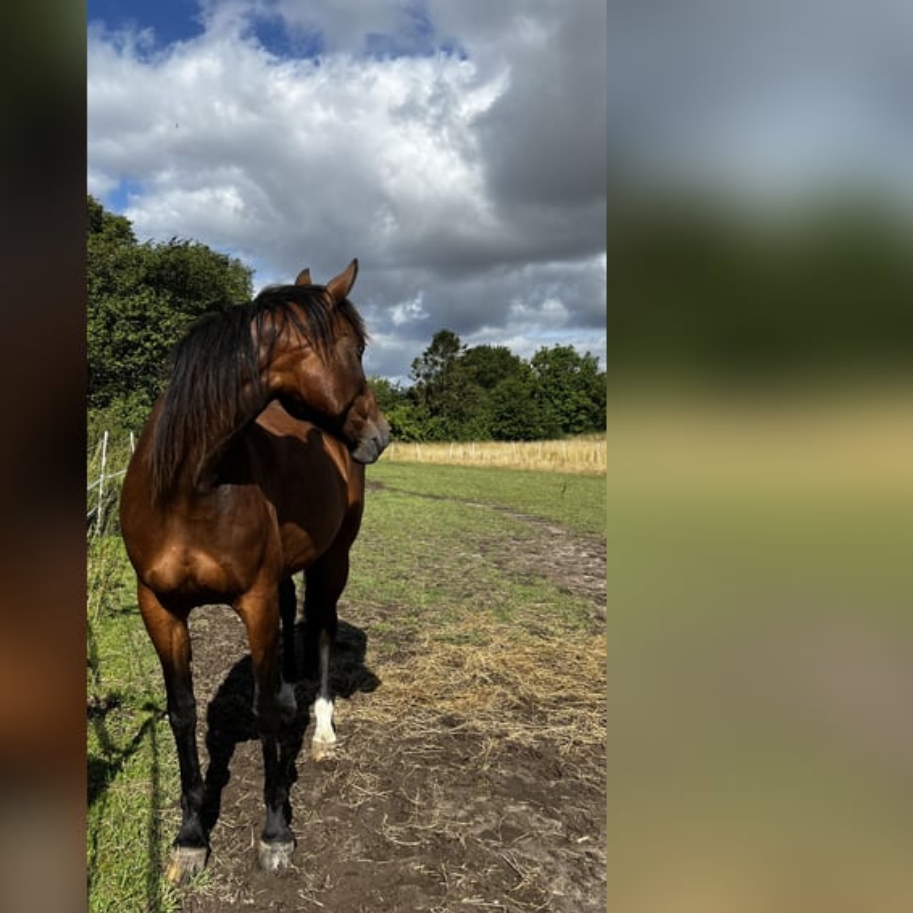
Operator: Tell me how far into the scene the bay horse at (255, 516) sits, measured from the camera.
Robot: It's about 104.1 in away.
